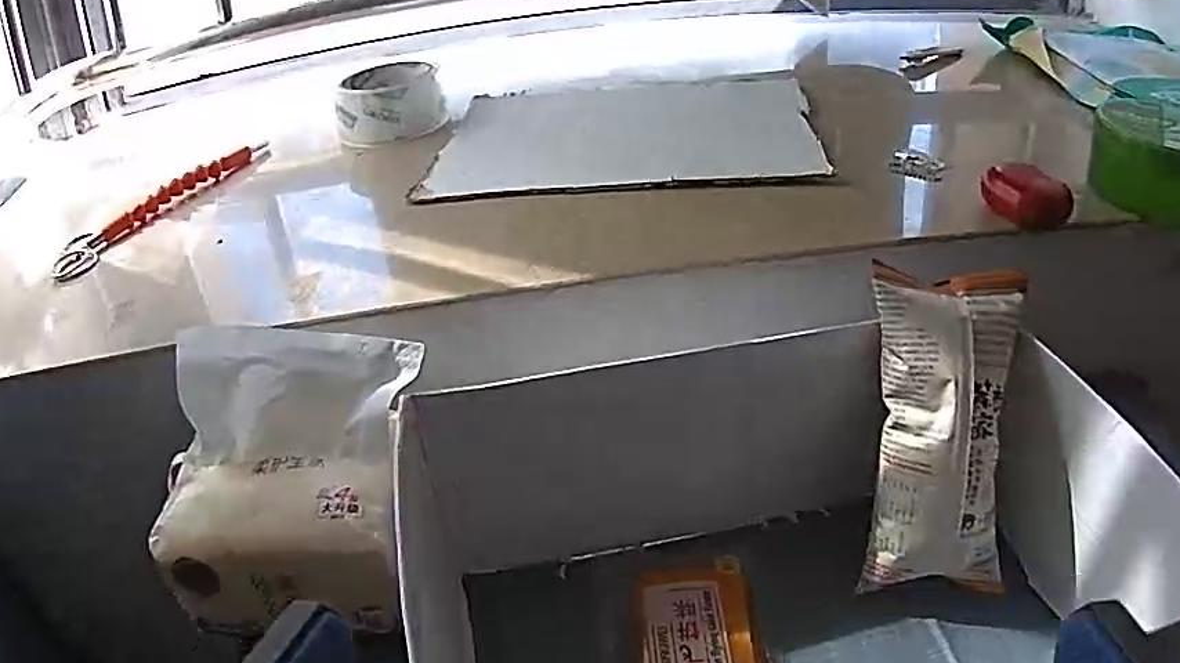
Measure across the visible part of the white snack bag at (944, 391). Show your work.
True size ≈ 13.9 cm
Edge pixels: (937, 575), (949, 281)
Apparent size = sqrt((949 - 937)^2 + (575 - 281)^2) = 294 px
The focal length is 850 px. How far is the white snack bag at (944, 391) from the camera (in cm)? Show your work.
Distance = focal length * true size / apparent size = 850 * 13.9 / 294 = 40.2 cm
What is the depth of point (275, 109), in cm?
71.8
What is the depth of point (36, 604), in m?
0.466
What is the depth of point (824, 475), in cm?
44.4
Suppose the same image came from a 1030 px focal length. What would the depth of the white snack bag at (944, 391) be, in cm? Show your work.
Distance = focal length * true size / apparent size = 1030 * 13.9 / 294 = 48.7 cm
